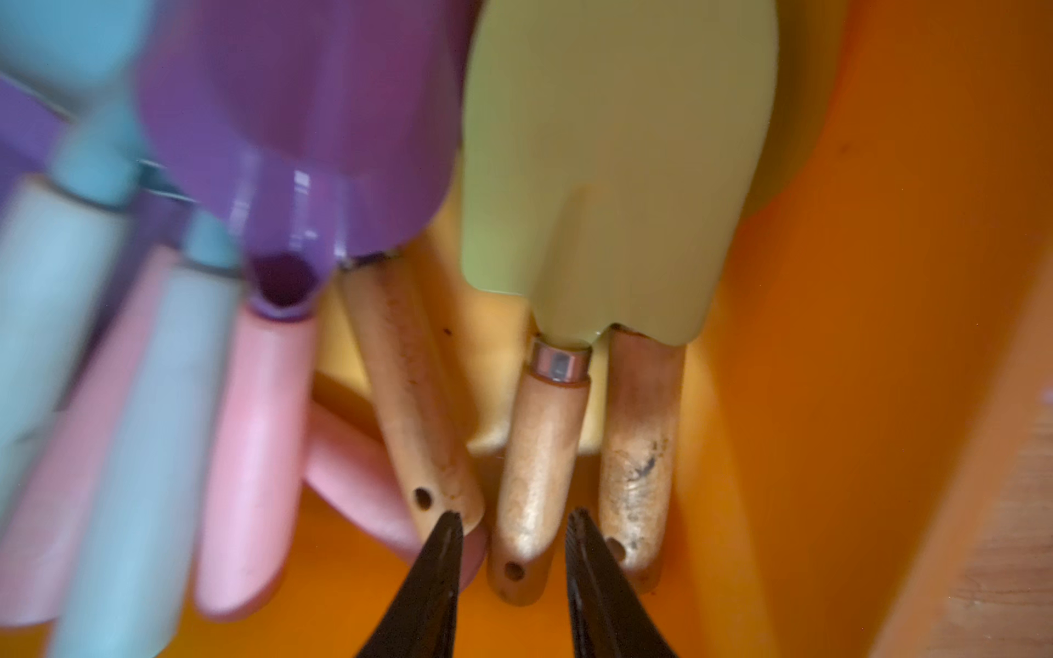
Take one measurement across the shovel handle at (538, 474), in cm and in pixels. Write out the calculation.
Physical span ≈ 2.2 cm
Edge pixels: (503, 468), (570, 480)
Span in pixels = √((570 - 503)² + (480 - 468)²) = 68 px
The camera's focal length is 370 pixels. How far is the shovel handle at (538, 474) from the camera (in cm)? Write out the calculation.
Distance from the camera = focal length × physical span / span in pixels = 370 × 2.2 / 68 = 12.0 cm
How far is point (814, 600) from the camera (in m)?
0.071
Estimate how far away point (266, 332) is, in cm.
8.7
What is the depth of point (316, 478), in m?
0.122
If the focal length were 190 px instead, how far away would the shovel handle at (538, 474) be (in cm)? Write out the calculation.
Distance from the camera = focal length × physical span / span in pixels = 190 × 2.2 / 68 = 6.1 cm
